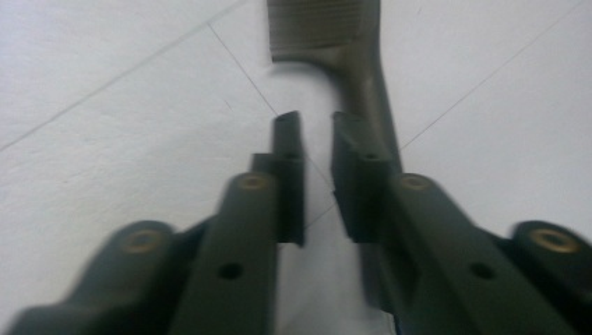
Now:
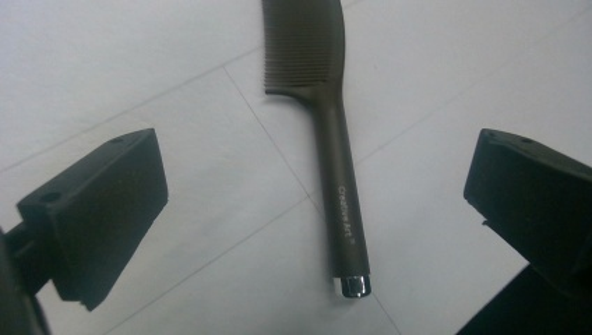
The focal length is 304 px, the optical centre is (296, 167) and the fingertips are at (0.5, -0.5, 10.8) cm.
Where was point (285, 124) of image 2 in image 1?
[301, 102]
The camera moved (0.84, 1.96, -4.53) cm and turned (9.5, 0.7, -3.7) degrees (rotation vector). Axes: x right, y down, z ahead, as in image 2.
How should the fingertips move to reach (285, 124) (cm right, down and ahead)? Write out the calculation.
Same point in image 1: (301, 102)
Lens distortion: small
Corrected for the turn = (301, 102) rotated by (-9.5, -0.7, 3.7) degrees = (300, 154)
Shift in y = 154 - 124 = 30 px
Pixels from centre = 154 - 167 = -13 px
Depth = (focal length × move down - pixels from centre × move ahead) / shift = (304 × 1.96 - (-13) × (-4.53)) / 30 = (595.84 - 58.89) / 30 = 536.95 / 30 = 17.9 cm
Right of the camera = (x - centre x) × depth / focal length = (285 - 296) × 17.9 / 304 = -0.6 cm
Down from the camera = (y - centre y) × depth / focal length = (124 - 167) × 17.9 / 304 = -2.5 cm
Offset = (right, down, depth) - fingertips = (-0.6, -2.5, 17.9) - (0.5, -0.5, 10.8) = (-1.1, -2.0, 7.1) cm
Between the fingers? no
